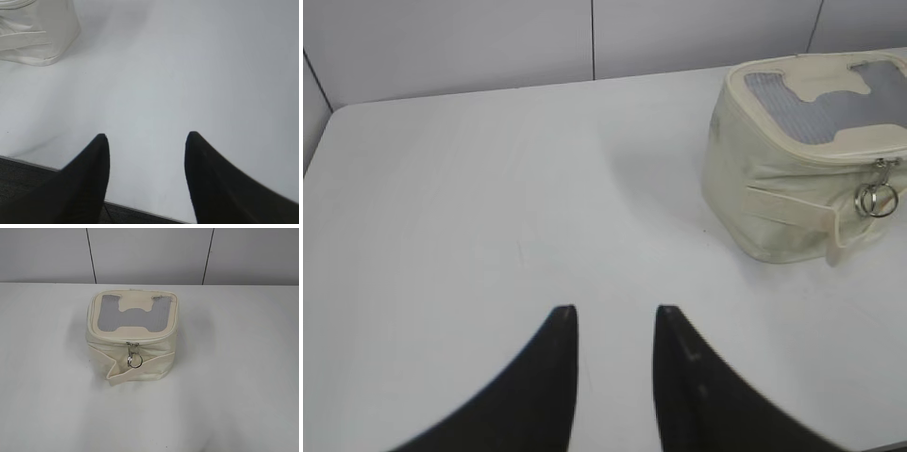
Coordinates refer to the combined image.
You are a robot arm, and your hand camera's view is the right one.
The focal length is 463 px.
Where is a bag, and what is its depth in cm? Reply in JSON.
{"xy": [774, 218], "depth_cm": 42.8}
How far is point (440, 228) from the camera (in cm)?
49.7
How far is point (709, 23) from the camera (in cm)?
73.9
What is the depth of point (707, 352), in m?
0.093
